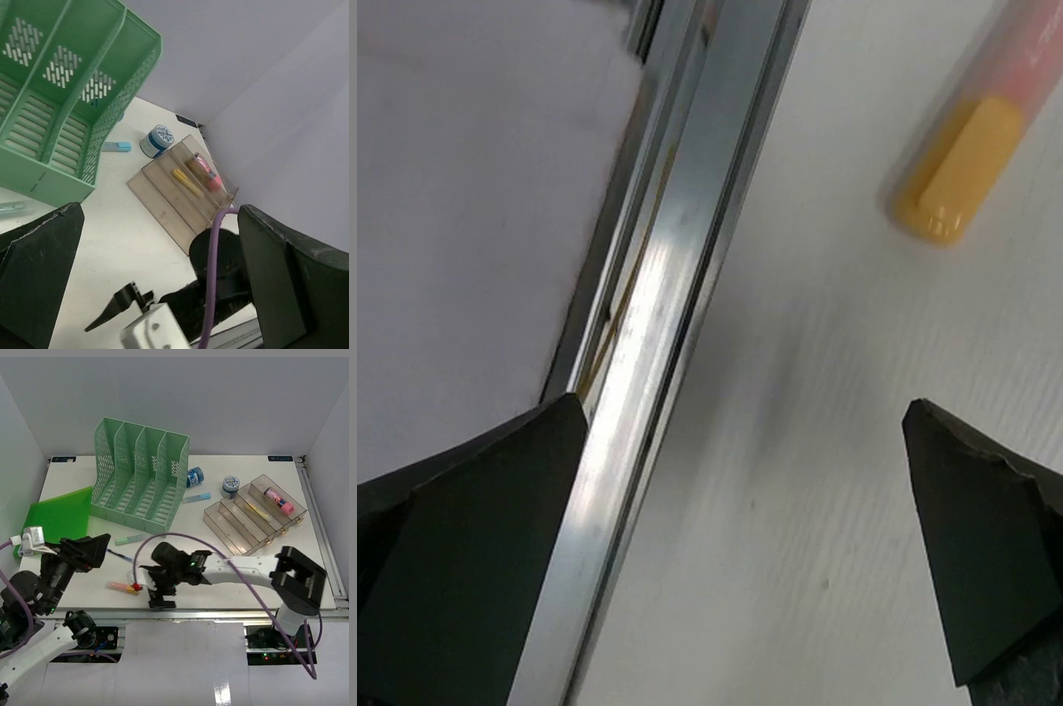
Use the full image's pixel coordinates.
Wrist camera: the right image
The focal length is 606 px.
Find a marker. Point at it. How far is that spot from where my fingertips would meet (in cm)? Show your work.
Where the fingertips would meet: pixel (741, 412), depth ≈ 14.9 cm
Marker: pixel (975, 174), depth ≈ 18.1 cm
Ahead = object depth − fingertip depth = 18.1 − 14.9 = 3.2 cm
Right of the fingertips ≈ 6.9 cm
Down from the fingertips ≈ -6.8 cm
Straight-line distance = √(ahead² + right² + down²) = √(3.2² + 6.9² + (-6.8)²) = 10.2 cm
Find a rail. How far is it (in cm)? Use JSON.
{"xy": [675, 321], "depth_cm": 20.4}
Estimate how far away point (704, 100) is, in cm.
19.9
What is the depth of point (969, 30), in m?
0.192
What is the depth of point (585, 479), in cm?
20.7
